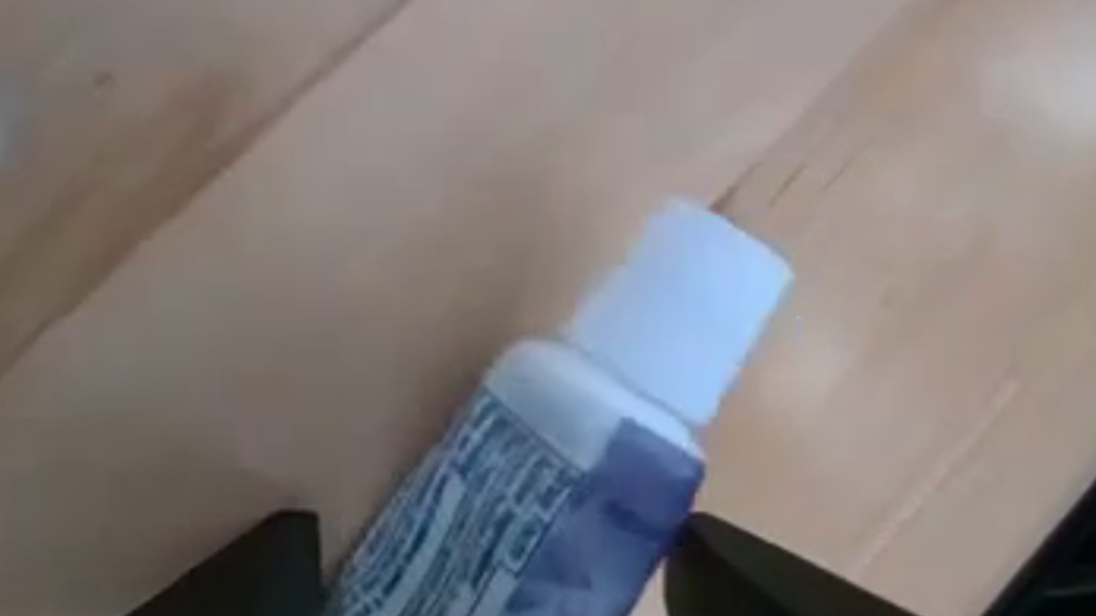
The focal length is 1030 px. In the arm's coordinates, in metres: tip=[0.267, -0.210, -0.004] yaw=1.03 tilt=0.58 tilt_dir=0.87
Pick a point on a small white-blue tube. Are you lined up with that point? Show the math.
Small white-blue tube: pixel (535, 554)
Where the gripper would land: (468, 545)
Error right in the image ≈ -0.008 m, after correcting for the viewing angle (in raw pixels, the point is right of the landing spot)
Error up in the image ≈ 0.014 m
Image right, in the arm's axes = (cos(yaw), sin(yaw)) = (cos(1.03), sin(1.03)) = (0.515, 0.857)
Image up, in the arm's axes = (-sin(yaw), cos(yaw)) = (-0.857, 0.515)
Move = error right · image right + error up · image up = -0.008 · (0.515, 0.857) + 0.014 · (-0.857, 0.515) = (-0.016, 0.000) m
Goal = tip + move = (0.267, -0.210) + (-0.016, 0.000) = (0.251, -0.210) m
Length of the move = √((-0.016)² + 0.000²) = 0.016 m
Lined up (within 0.02 m)? 0.016 < 0.02, so yes
